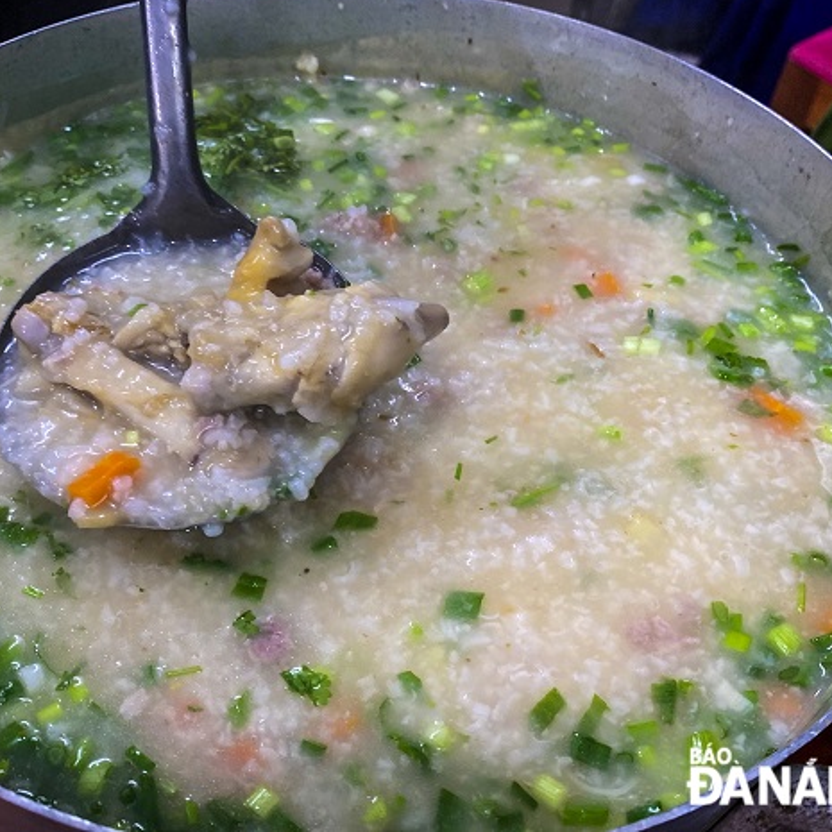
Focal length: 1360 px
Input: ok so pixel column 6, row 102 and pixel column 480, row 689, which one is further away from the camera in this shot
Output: Measured from the camera, the farther of pixel column 6, row 102 and pixel column 480, row 689 is pixel column 6, row 102.
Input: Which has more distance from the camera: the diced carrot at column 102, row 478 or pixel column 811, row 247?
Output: Of the two, pixel column 811, row 247 and the diced carrot at column 102, row 478, the farther is pixel column 811, row 247.
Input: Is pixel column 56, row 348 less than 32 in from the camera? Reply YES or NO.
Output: YES.
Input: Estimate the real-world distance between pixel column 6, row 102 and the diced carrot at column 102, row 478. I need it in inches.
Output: In the real scene, pixel column 6, row 102 and the diced carrot at column 102, row 478 are separated by 7.5 in, point to point.
